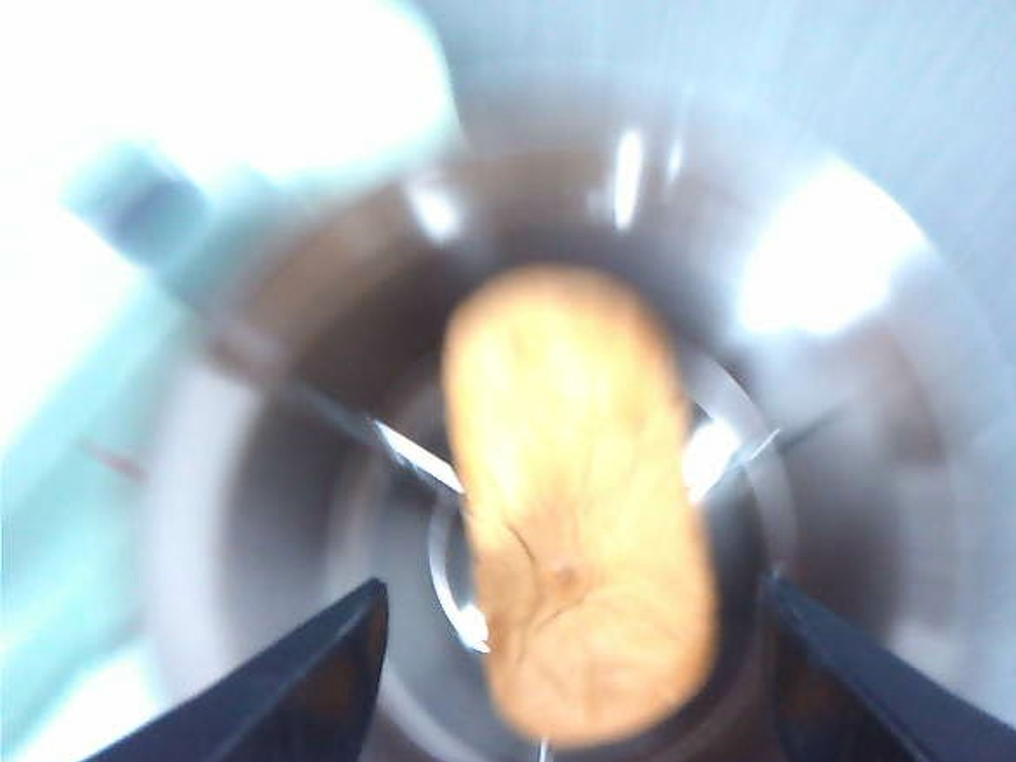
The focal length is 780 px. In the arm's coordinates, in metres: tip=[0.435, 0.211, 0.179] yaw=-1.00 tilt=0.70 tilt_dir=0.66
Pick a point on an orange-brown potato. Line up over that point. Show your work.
Orange-brown potato: at (583, 503)
Spot straight below the gripper: (580, 610)
Error right in the picture ≈ 0.001 m
Error up in the picture ≈ 0.018 m
Picture right, in the arm's axes = (cos(yaw), sin(yaw)) = (cos(-1.00), sin(-1.00)) = (0.540, -0.841)
Picture up, in the arm's axes = (-sin(yaw), cos(yaw)) = (0.841, 0.540)
Move = error right * picture right + error up * picture up = 0.001 * (0.540, -0.841) + 0.018 * (0.841, 0.540) = (0.016, 0.009) m
Target = tip + move = (0.435, 0.211) + (0.016, 0.009) = (0.451, 0.220) m
Distance to move = sqrt(0.016^2 + 0.009^2) = 0.018 m
Lined up before moving (within 0.02 m)? 0.018 < 0.02, so yes
